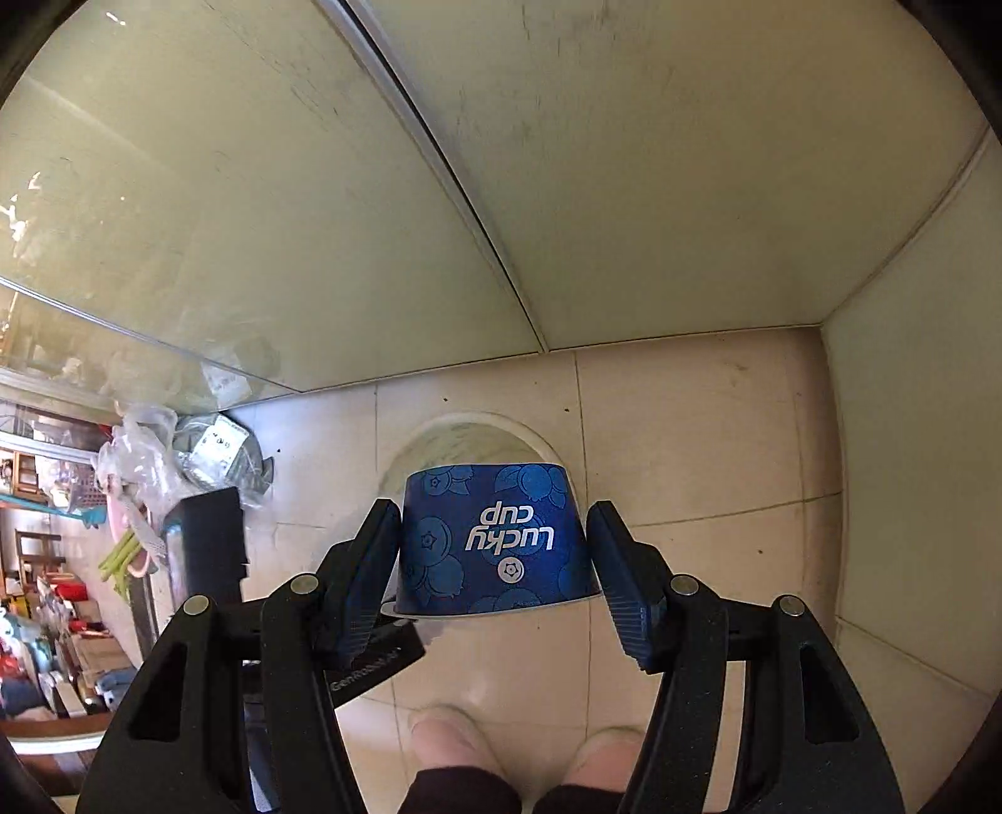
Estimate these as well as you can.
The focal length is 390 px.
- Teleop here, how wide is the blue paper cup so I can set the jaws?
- 5.1 centimetres
